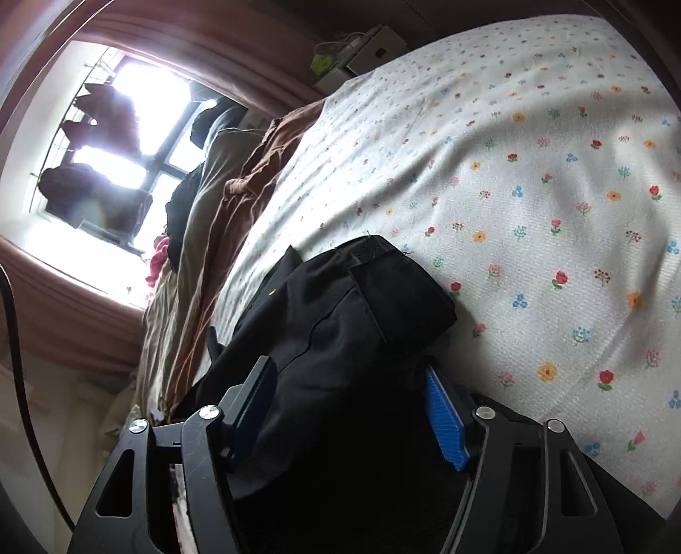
In this picture, how far from the camera is point 173,277 (cm)?
Answer: 103.4 cm, roughly.
Would you say point 231,254 sits under 20 cm away from the camera? Yes or no?
Answer: No
Determine whether point 417,72 or point 367,76 is closer to the camera.
Answer: I'd say point 417,72.
Find the depth of point 273,466. Report lengths in cm.
Answer: Roughly 11.1 cm from the viewpoint.
distance camera point 285,70
Report lengths in cm.
Answer: Looks like 90.1 cm.
How far are point 173,277 and point 273,466 from each other (cm)?
Answer: About 120.6 cm.
Not the pixel distance, the real one: how far is point 417,72 from point 126,335 (cm)?
Answer: I get 168.2 cm.
I want to know how far point 126,335 is from the camera. Report lengths in cm.
Answer: About 110.5 cm from the camera.
